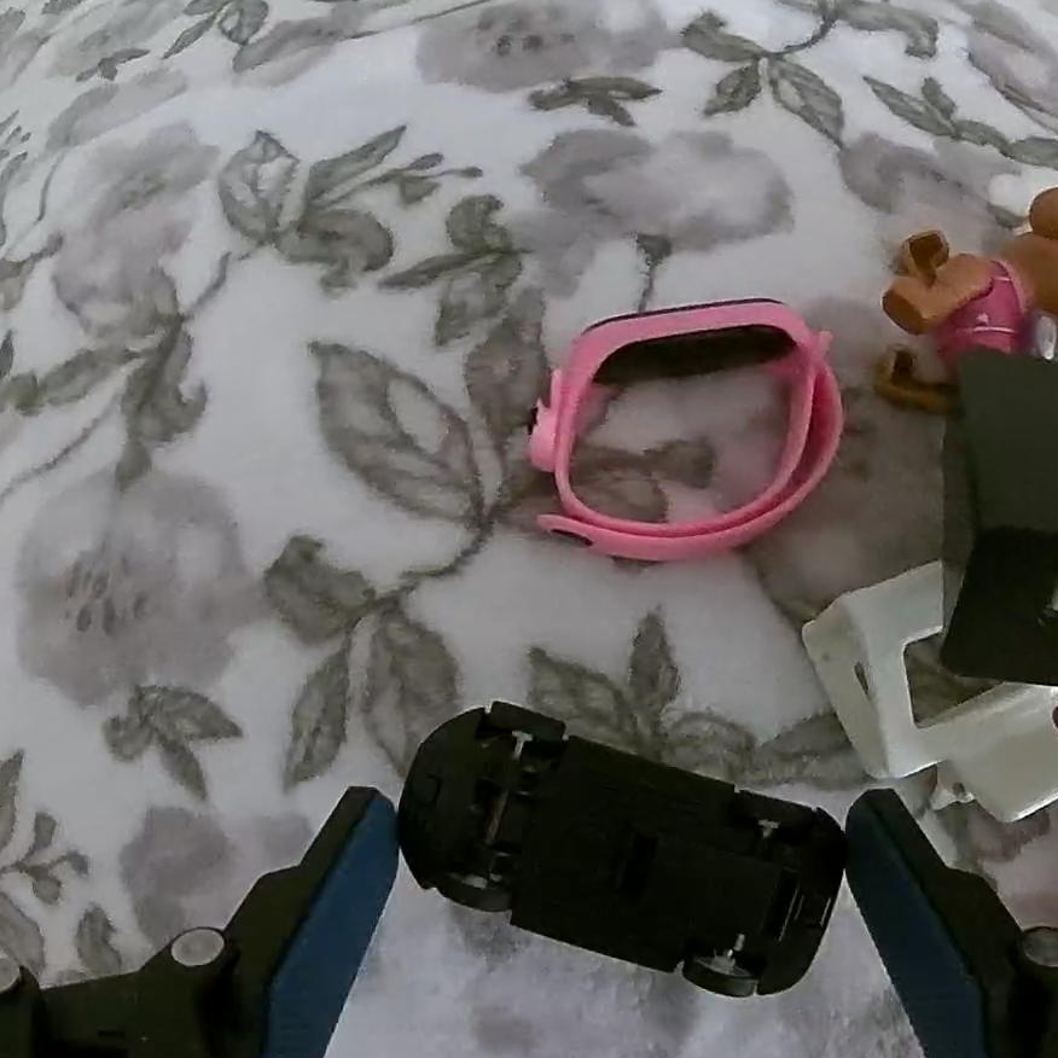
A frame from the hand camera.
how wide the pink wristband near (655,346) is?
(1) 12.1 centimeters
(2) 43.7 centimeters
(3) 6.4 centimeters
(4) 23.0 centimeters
3
